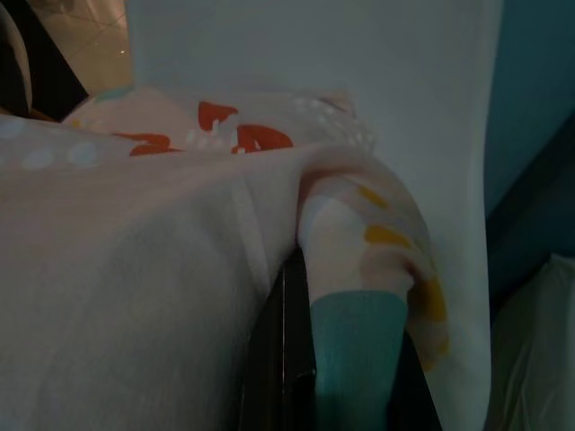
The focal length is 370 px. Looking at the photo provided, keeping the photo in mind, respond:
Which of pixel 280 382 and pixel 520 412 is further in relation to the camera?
pixel 520 412

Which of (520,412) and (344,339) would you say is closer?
(344,339)

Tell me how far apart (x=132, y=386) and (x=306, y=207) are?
0.055 metres

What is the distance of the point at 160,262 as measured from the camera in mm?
81

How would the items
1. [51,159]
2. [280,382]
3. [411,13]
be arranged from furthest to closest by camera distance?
[411,13]
[51,159]
[280,382]

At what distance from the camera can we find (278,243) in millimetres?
92

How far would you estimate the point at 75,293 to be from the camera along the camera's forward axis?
0.073 meters

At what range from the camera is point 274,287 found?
0.261ft

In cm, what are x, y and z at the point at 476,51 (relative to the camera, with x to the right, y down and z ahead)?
(18.3, -15.6, 35.2)

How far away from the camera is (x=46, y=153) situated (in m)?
0.144

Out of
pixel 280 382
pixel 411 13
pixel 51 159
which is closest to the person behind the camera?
pixel 280 382

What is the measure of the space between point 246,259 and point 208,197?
0.020 m

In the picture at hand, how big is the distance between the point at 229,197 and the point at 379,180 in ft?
0.145

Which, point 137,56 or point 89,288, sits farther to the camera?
point 137,56

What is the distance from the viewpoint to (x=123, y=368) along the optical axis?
2.61 inches

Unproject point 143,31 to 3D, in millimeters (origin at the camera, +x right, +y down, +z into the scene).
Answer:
(-153, -191, 384)

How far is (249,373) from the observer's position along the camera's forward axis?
0.214 ft

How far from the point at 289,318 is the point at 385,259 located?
24 mm

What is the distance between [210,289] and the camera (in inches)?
3.22

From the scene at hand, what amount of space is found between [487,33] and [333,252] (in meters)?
0.362

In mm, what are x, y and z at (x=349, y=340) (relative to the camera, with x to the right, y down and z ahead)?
(11, 23, 64)

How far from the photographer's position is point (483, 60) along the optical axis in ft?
1.166

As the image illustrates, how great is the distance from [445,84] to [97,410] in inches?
15.95
